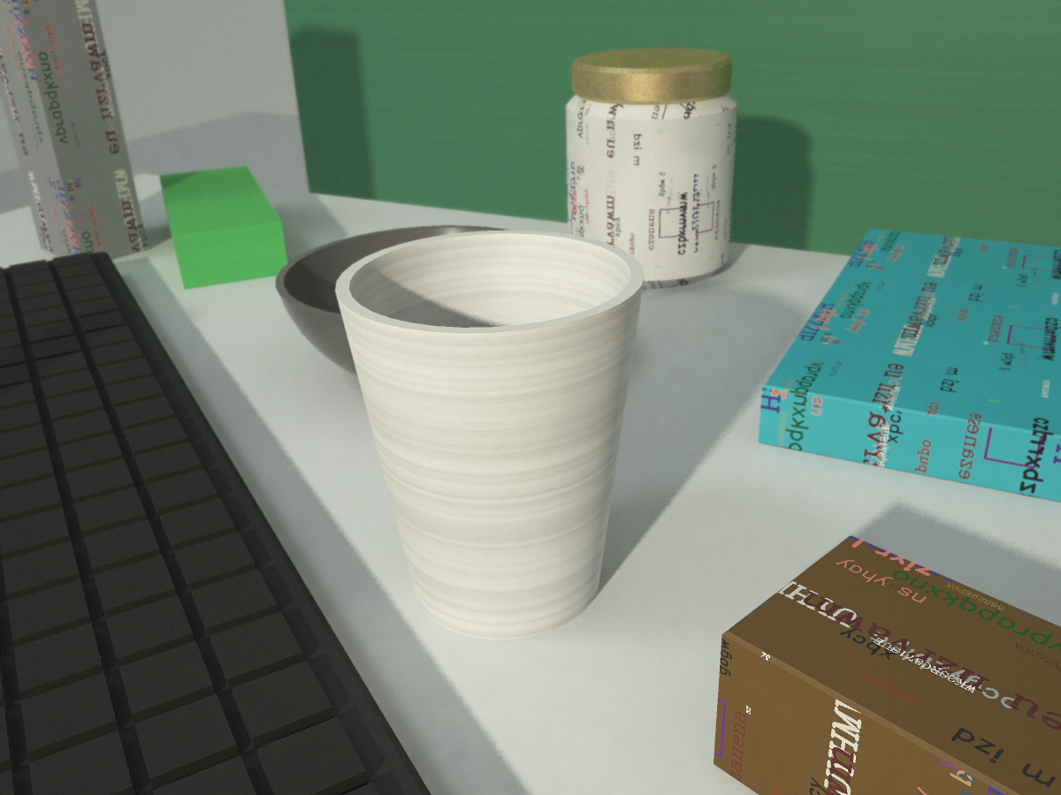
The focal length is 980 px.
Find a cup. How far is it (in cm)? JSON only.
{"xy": [497, 415], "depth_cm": 20.1}
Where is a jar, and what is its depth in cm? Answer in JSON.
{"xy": [653, 158], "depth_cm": 42.0}
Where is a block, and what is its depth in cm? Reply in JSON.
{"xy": [222, 227], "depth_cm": 47.1}
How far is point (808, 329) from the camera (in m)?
0.35
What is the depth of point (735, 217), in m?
0.70
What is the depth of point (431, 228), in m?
0.41
